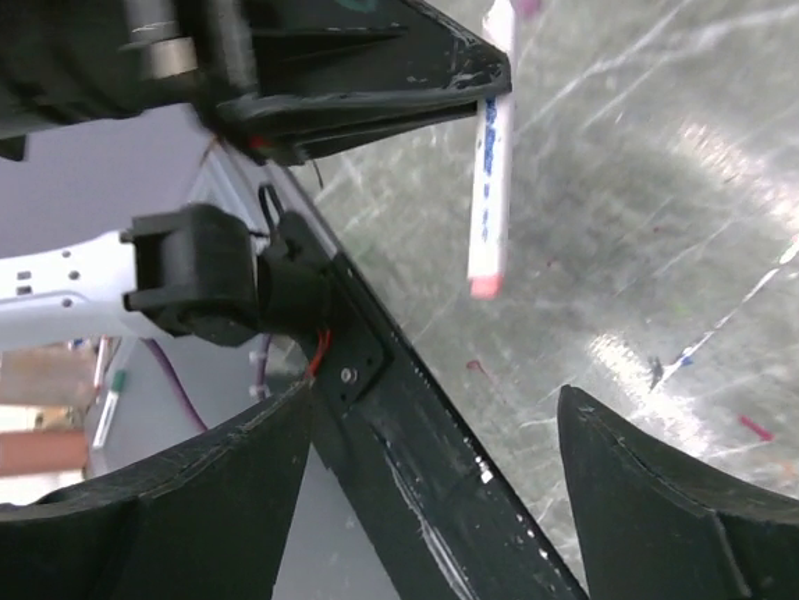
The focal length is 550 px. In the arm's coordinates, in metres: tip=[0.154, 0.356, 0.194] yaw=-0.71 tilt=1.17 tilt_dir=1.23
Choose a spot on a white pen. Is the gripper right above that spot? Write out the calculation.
White pen: at (492, 177)
Spot straight below the gripper: (670, 407)
Gap right in the image ≈ 0.003 m
Gap up in the image ≈ 0.071 m
Image right, in the arm's axes = (cos(yaw), sin(yaw)) = (cos(-0.71), sin(-0.71)) = (0.758, -0.652)
Image up, in the arm's axes = (-sin(yaw), cos(yaw)) = (0.652, 0.758)
Move = gap right * image right + gap up * image up = 0.003 * (0.758, -0.652) + 0.071 * (0.652, 0.758) = (0.049, 0.052) m
Target = tip + move = (0.154, 0.356) + (0.049, 0.052) = (0.203, 0.408) m
Length of the move = sqrt(0.049^2 + 0.052^2) = 0.071 m
Lined up (within 0.02 m)? 0.071 >= 0.02, so no
